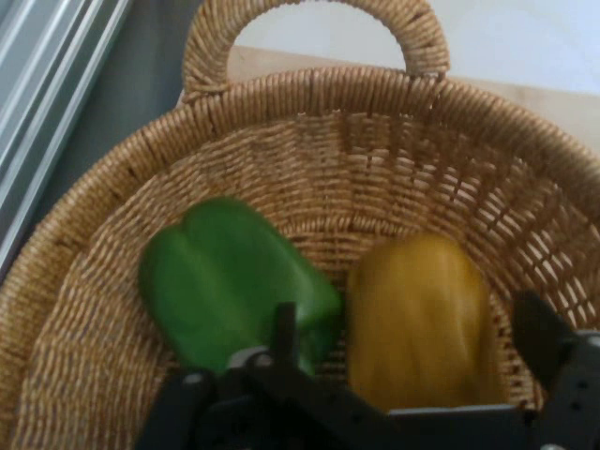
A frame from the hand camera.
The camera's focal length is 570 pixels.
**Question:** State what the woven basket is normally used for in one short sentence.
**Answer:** It is normally used for holding and carrying items such as fruit or vegetables.

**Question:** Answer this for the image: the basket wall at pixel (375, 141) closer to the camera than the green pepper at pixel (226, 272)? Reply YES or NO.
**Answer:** NO.

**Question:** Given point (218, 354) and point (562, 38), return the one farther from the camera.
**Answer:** Point (562, 38).

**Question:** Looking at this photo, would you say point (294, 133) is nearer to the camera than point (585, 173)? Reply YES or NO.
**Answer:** NO.

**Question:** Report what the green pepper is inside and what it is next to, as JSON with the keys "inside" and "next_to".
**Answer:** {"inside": "wicker basket", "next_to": "yellow-orange pepper"}

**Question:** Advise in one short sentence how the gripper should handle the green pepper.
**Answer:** Grip it gently around its sides so the skin isn't bruised or punctured.

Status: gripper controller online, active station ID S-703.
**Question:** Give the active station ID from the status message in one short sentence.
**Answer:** The active station ID is S-703.

